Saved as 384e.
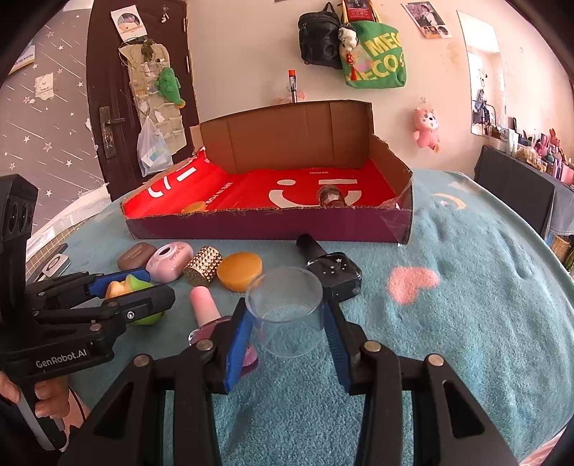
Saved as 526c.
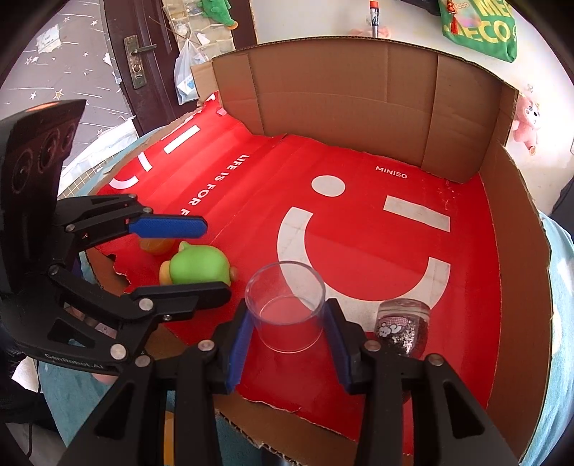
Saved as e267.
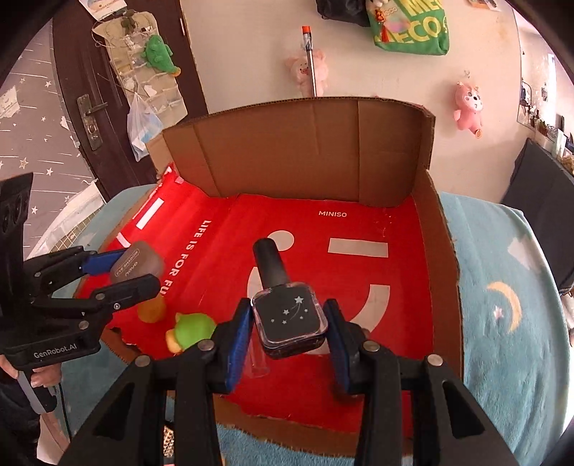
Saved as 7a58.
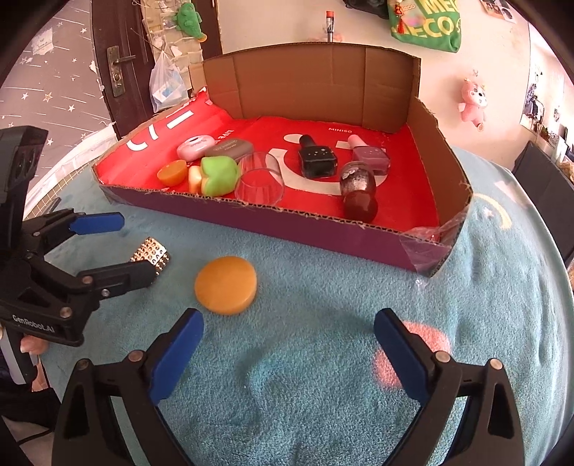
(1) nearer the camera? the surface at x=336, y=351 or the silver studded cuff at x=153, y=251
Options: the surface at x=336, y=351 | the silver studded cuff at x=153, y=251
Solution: the surface at x=336, y=351
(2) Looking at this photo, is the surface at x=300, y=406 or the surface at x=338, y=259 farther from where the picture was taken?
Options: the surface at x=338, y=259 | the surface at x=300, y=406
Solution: the surface at x=338, y=259
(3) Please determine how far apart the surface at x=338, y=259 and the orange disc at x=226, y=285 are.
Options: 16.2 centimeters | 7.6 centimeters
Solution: 7.6 centimeters
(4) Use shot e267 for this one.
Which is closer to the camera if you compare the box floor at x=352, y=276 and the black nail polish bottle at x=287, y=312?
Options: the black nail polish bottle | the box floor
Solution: the black nail polish bottle
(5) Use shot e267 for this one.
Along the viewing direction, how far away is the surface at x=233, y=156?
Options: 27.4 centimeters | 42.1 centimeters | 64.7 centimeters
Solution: 27.4 centimeters
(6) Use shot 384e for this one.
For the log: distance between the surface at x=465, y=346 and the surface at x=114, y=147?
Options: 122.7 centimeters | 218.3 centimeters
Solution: 122.7 centimeters
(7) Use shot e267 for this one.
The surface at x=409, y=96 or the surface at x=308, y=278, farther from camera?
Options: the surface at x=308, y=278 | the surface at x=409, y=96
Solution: the surface at x=409, y=96
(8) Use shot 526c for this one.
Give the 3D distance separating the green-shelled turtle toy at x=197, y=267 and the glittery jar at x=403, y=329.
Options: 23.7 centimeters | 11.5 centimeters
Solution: 11.5 centimeters
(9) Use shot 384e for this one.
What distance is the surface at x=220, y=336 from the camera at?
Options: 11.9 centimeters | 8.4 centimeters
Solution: 8.4 centimeters
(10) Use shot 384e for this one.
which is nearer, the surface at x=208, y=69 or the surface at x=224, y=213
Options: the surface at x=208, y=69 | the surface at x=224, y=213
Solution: the surface at x=224, y=213
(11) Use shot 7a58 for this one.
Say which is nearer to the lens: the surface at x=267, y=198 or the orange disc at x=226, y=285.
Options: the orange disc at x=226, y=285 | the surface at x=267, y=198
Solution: the orange disc at x=226, y=285
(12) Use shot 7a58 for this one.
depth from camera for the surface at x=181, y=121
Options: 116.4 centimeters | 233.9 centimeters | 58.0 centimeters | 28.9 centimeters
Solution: 28.9 centimeters
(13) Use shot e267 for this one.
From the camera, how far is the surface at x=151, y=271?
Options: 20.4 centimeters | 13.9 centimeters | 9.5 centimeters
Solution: 13.9 centimeters
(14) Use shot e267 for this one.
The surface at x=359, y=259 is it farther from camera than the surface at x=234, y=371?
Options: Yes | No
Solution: Yes
